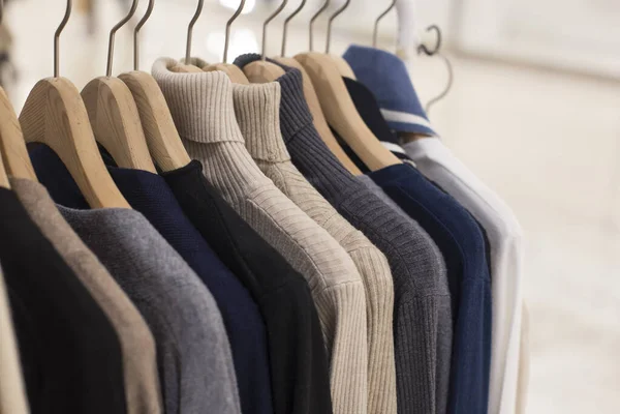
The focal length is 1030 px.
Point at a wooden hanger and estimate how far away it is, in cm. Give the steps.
Position in the image: (344, 111)
Opposite edges: (305, 53), (381, 168)
Size in pixels = sqrt((381 - 305)**2 + (168 - 53)**2) = 138 px
Real size ~ 15.0 cm
Depth = focal length * real size / size in pixels = 1030 * 15.0 / 138 = 112.0 cm
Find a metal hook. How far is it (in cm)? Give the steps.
Position in the image: (446, 64)
Opposite edges: (434, 25), (440, 99)
Size in pixels = sqrt((440 - 434)**2 + (99 - 25)**2) = 74 px
Real size ~ 10.0 cm
Depth = focal length * real size / size in pixels = 1030 * 10.0 / 74 = 139.2 cm
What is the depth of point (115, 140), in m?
0.931
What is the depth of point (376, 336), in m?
0.938
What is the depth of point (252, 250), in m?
0.855
